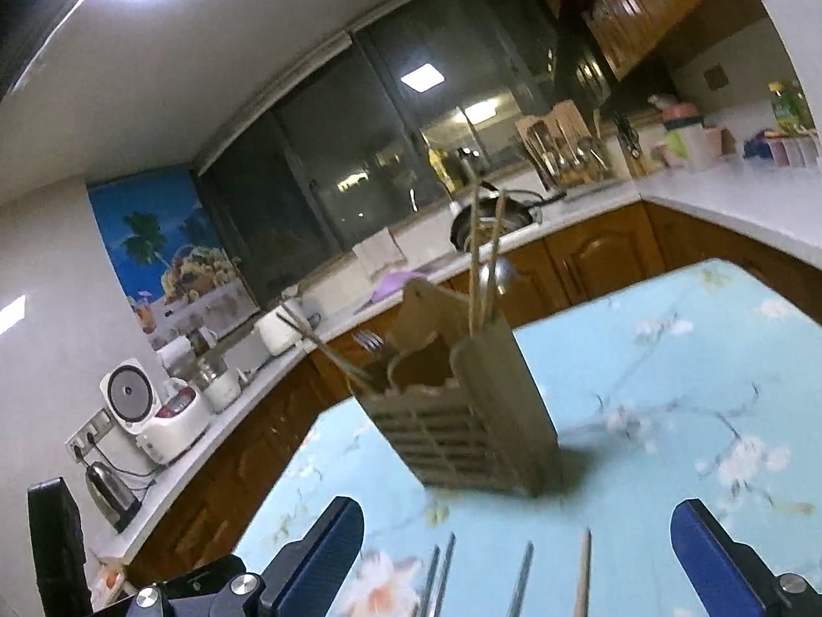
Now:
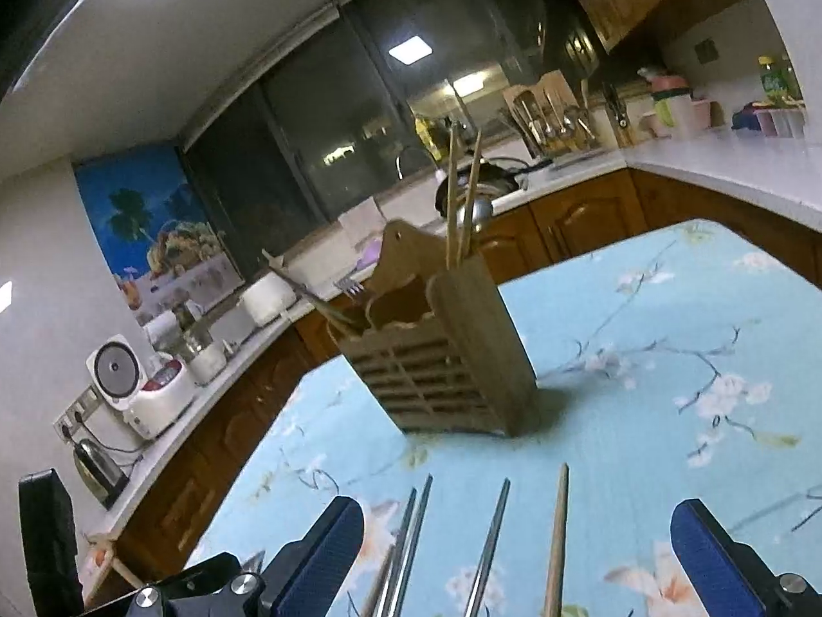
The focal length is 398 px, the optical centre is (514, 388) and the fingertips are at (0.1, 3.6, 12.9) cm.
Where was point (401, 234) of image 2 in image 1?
[422, 293]
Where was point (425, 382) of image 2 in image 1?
[447, 443]
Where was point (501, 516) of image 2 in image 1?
[525, 579]
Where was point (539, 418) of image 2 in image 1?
[561, 478]
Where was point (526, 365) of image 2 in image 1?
[548, 427]
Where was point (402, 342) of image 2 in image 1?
[425, 406]
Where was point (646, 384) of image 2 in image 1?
[667, 447]
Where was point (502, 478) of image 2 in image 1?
[525, 540]
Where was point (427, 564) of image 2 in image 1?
out of view
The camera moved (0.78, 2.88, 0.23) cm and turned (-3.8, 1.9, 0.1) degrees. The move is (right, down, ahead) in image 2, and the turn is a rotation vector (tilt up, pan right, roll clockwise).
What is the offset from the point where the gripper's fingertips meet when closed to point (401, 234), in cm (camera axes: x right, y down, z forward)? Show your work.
Match in image 1: (422, 293)
Lens distortion: too large to triangulate
Depth by eye ~ 30.9 cm
Right of the camera ~ -9.6 cm
Down from the camera ~ -13.0 cm
Offset = (right, down, depth) - fingertips = (-9.6, -13.0, 30.9) - (0.1, 3.6, 12.9) = (-9.7, -16.6, 18.0) cm
Between the fingers? no
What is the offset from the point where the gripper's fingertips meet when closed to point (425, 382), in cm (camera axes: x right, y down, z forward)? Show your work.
Match in image 1: (447, 443)
Lens distortion: small
Without the rotation = (447, 443) rotated by (3.8, -1.9, -0.1) degrees = (434, 417)
Parallax in y = 417 - 382 = 35 px
Pixels from centre = 417 - 388 = 29 px
Depth = (focal length * move down - pixels from centre * move ahead) / parallax = (398 * 2.88 - 29 * 0.23) / 35 = (1146.24 - 6.67) / 35 = 1139.57 / 35 = 32.6 cm
Right of the camera = (x - centre x) * depth / focal length = (425 - 514) * 32.6 / 398 = -7.3 cm
Down from the camera = (y - centre y) * depth / focal length = (382 - 388) * 32.6 / 398 = -0.5 cm
Offset = (right, down, depth) - fingertips = (-7.3, -0.5, 32.6) - (0.1, 3.6, 12.9) = (-7.4, -4.1, 19.7) cm
Between the fingers? no
